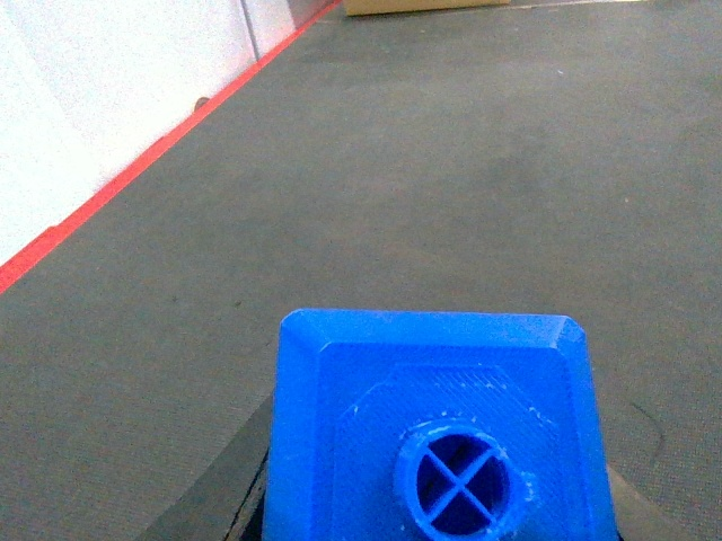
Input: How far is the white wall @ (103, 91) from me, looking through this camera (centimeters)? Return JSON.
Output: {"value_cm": 67.7}
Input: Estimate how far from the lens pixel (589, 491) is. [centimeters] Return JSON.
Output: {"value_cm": 6.2}
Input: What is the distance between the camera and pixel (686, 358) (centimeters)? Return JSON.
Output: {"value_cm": 32.5}
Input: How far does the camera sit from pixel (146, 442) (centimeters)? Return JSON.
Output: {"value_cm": 33.3}
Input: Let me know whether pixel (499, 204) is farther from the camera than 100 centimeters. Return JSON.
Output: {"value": false}
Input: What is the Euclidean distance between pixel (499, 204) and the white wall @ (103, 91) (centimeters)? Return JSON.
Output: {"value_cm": 60.4}
